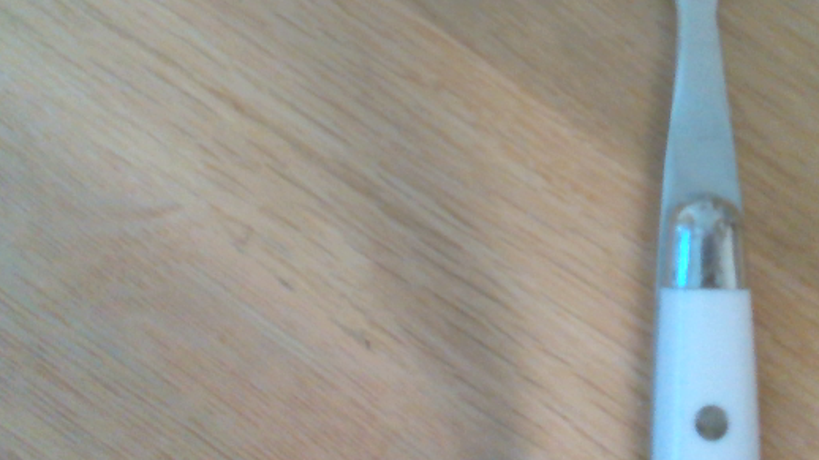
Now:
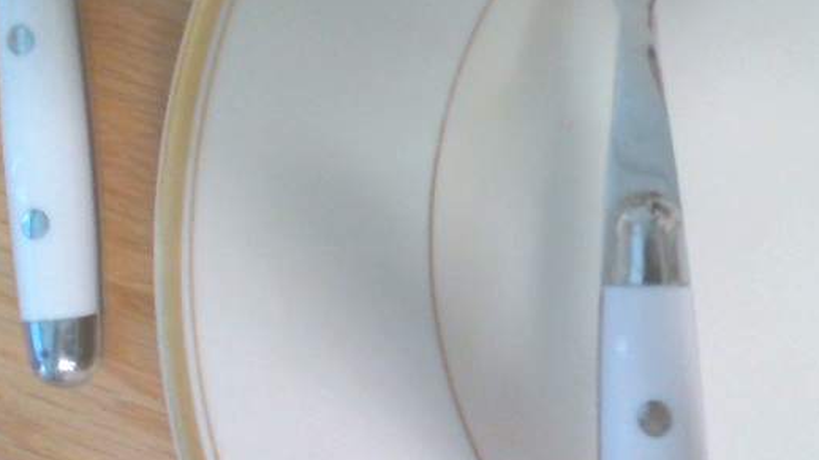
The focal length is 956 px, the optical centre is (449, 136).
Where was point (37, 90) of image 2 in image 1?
out of view
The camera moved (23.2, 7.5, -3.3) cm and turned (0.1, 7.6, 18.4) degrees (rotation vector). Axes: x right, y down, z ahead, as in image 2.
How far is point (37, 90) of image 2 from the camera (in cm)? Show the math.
Same point in image 1: out of view, so can't triangulate
Depth by eye ≈ 16.9 cm
